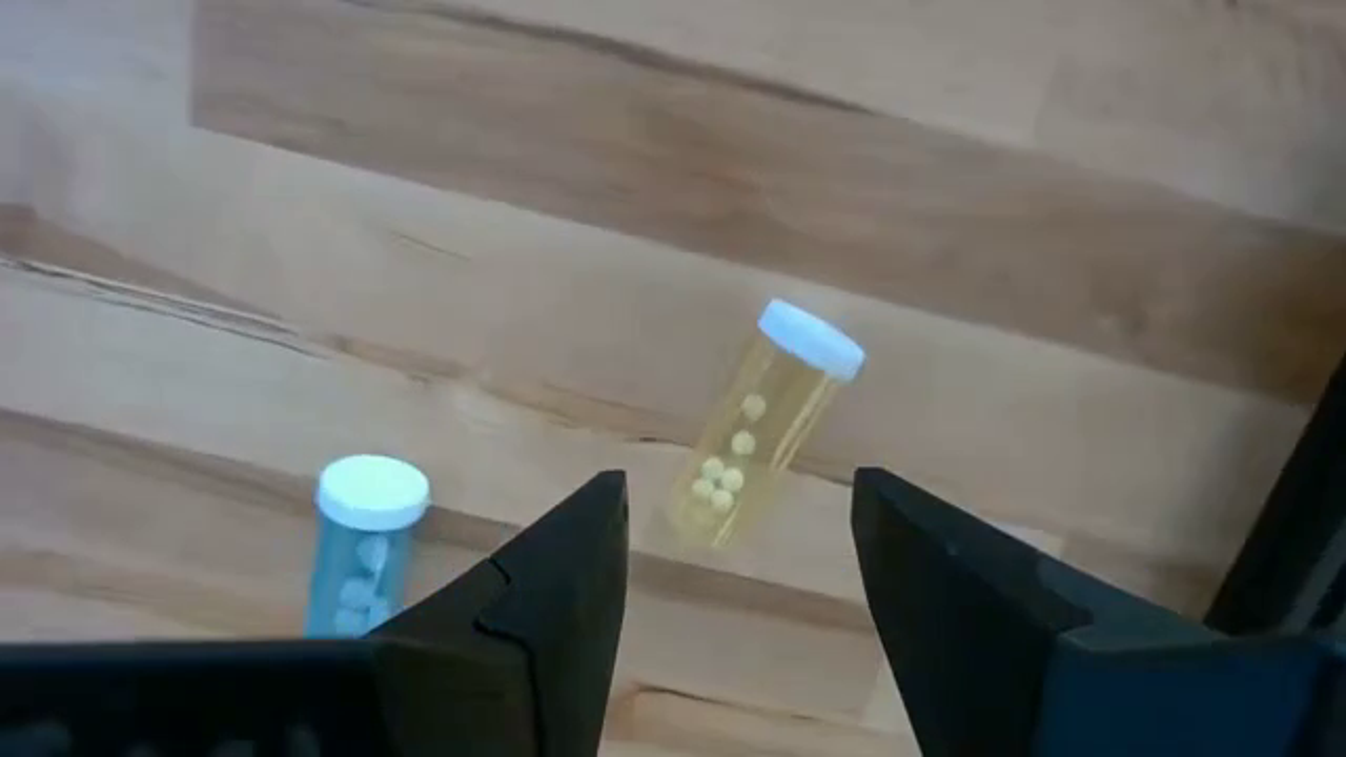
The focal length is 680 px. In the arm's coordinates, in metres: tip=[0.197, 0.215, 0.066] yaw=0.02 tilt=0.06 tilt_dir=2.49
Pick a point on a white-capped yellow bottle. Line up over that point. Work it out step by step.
White-capped yellow bottle: pixel (802, 358)
Spot straight below the gripper: (741, 353)
Error right in the image ~ 0.016 m
Error up in the image ~ 0.000 m
Image right, in the arm's axes = (cos(yaw), sin(yaw)) = (cos(0.02), sin(0.02)) = (1.000, 0.020)
Image up, in the arm's axes = (-sin(yaw), cos(yaw)) = (-0.020, 1.000)
Move = error right * image right + error up * image up = 0.016 * (1.000, 0.020) + 0.000 * (-0.020, 1.000) = (0.016, 0.000) m
New position = tip + move = (0.197, 0.215) + (0.016, 0.000) = (0.213, 0.215) m
Length of the move = sqrt(0.016**2 + 0.000**2) = 0.016 m
Already lined up (within 0.02 m)? 0.016 < 0.02, so yes
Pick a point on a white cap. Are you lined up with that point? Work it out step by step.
White cap: pixel (371, 497)
Spot straight below the gripper: (741, 353)
Error right in the image ~ -0.100 m
Error up in the image ~ -0.038 m
Image right, in the arm's axes = (cos(yaw), sin(yaw)) = (cos(0.02), sin(0.02)) = (1.000, 0.020)
Image up, in the arm's axes = (-sin(yaw), cos(yaw)) = (-0.020, 1.000)
Move = error right * image right + error up * image up = -0.100 * (1.000, 0.020) + (-0.038) * (-0.020, 1.000) = (-0.099, -0.040) m
New position = tip + move = (0.197, 0.215) + (-0.099, -0.040) = (0.098, 0.175) m
Length of the move = sqrt((-0.099)**2 + (-0.040)**2) = 0.107 m
Lined up (within 0.02 m)? 0.107 >= 0.02, so no
